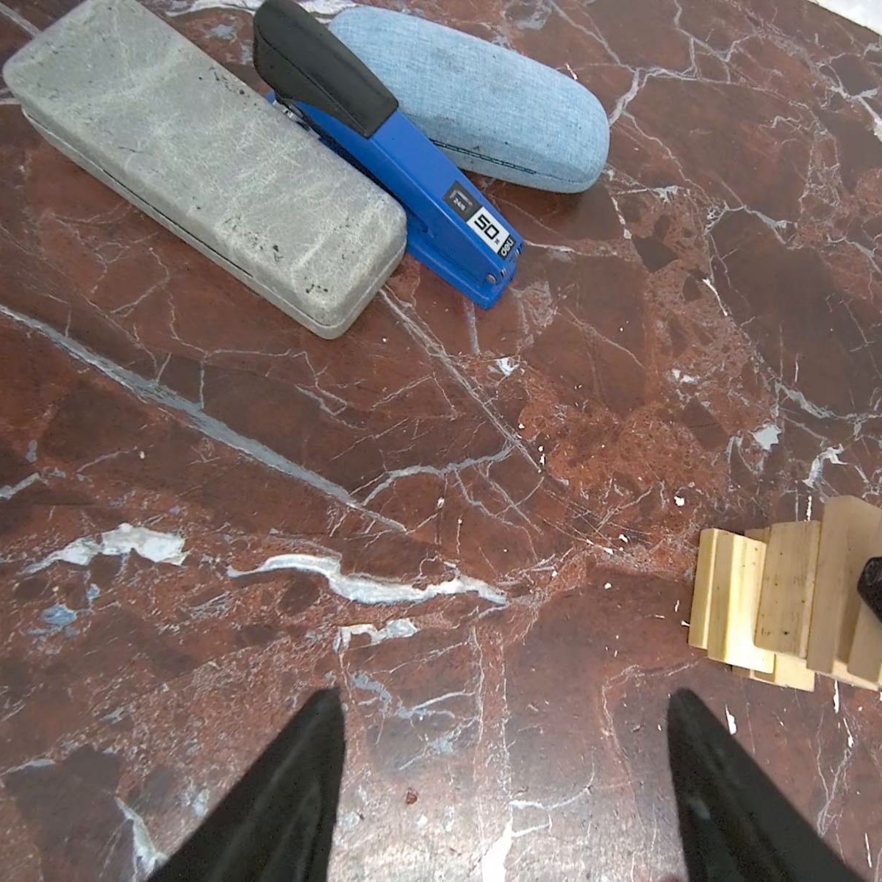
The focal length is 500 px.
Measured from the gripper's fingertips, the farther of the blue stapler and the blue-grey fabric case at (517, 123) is the blue-grey fabric case.
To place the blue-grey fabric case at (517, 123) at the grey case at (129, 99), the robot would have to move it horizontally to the left in the image.
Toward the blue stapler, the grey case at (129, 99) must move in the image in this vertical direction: down.
